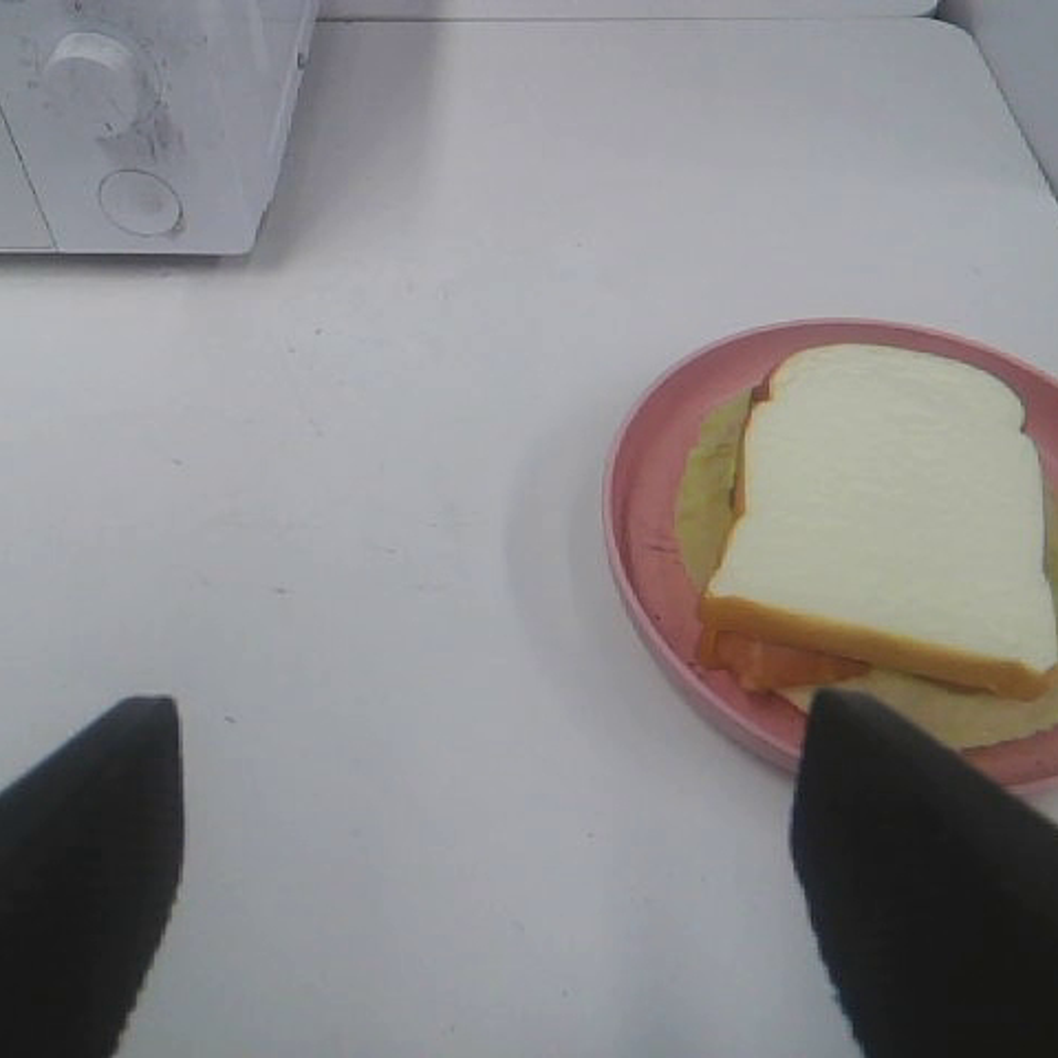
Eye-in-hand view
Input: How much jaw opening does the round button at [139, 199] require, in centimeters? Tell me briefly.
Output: The width of the round button at [139, 199] is 3.6 centimeters.
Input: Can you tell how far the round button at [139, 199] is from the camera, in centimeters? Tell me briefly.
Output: Along the camera's viewing axis, the round button at [139, 199] is 49.7 centimeters out.
